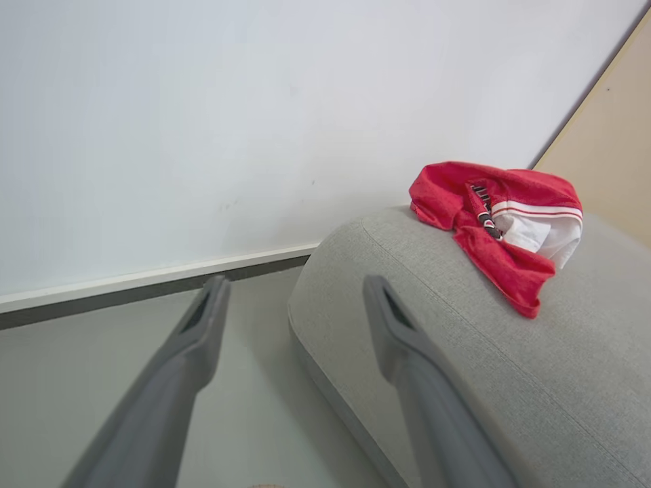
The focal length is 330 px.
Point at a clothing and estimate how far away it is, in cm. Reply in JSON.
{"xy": [511, 209], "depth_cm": 43.5}
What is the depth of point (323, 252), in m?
0.517
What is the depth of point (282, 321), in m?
0.735
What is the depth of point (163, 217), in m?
0.571
